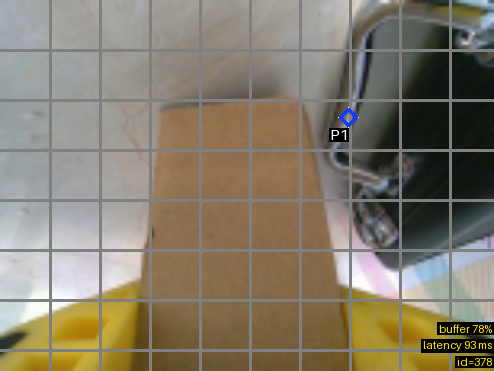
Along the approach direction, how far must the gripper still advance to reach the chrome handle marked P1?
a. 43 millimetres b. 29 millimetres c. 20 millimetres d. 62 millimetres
d.
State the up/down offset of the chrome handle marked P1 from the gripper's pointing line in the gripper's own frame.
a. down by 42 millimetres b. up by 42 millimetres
b.
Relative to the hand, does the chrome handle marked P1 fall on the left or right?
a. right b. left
a.
